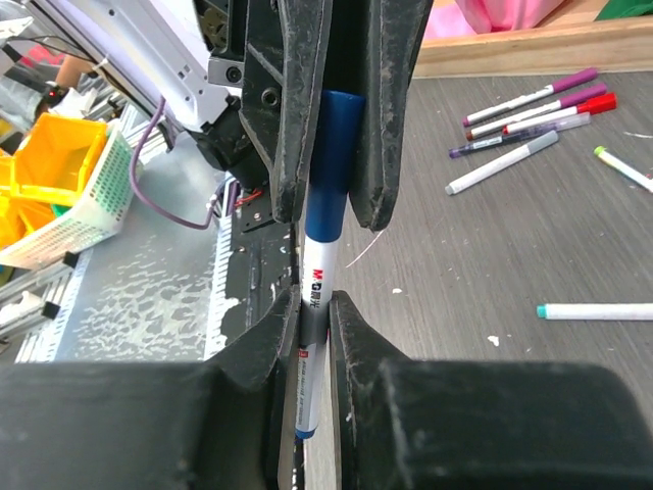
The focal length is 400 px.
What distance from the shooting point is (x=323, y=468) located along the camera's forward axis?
355mm

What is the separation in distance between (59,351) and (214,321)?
1.118 feet

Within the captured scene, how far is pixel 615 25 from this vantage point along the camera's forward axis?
39.0 centimetres

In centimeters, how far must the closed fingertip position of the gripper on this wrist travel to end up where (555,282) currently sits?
28.0

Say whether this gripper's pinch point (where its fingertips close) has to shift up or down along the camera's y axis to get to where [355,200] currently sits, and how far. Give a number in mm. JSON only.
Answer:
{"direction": "up", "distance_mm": 30}

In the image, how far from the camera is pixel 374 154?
0.298 feet

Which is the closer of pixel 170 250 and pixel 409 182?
pixel 409 182

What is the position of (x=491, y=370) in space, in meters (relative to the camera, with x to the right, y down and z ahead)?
(0.015, 0.010, 0.034)

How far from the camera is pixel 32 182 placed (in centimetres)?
73.6

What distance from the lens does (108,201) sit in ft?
2.454

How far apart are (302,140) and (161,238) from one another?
66.1 centimetres

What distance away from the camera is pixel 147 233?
0.725 m

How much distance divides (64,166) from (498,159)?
799 mm

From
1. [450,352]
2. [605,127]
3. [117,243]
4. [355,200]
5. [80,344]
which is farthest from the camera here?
[117,243]

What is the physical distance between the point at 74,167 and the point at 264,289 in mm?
552

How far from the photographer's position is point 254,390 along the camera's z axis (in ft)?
0.166

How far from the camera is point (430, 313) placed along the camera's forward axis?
15.09 inches

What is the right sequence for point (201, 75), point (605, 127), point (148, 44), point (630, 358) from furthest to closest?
point (201, 75) > point (148, 44) > point (605, 127) > point (630, 358)

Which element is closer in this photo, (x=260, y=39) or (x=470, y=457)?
(x=470, y=457)

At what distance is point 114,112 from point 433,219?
1.165 metres

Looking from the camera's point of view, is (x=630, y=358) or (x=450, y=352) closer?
(x=630, y=358)

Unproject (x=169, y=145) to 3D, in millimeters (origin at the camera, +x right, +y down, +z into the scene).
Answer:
(-329, -226, 867)

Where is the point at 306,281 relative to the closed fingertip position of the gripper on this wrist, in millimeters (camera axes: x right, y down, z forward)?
(-2, -8, -24)

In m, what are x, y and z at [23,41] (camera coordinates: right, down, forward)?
(-0.571, -0.400, 0.764)

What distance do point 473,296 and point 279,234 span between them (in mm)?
275

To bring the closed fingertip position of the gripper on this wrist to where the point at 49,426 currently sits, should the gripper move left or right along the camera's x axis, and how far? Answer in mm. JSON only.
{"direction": "left", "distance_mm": 19}

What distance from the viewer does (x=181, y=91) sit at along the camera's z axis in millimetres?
467
